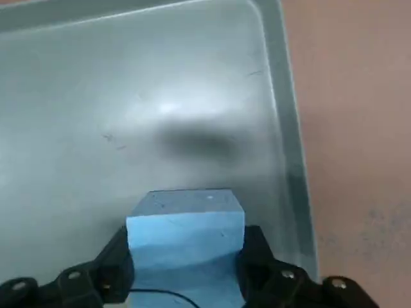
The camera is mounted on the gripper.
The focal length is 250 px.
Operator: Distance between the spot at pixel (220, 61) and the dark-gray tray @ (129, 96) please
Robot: I get 7.1cm.
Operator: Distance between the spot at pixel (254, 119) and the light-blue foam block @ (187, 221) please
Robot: I get 9.8cm.
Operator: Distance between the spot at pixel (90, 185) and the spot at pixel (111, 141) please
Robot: I get 3.8cm.
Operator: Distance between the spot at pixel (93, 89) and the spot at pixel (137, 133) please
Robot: I get 4.6cm.
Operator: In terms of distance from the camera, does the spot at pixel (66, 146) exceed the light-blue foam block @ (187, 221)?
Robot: yes
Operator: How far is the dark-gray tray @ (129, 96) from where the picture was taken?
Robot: The dark-gray tray @ (129, 96) sits about 18.1cm away.
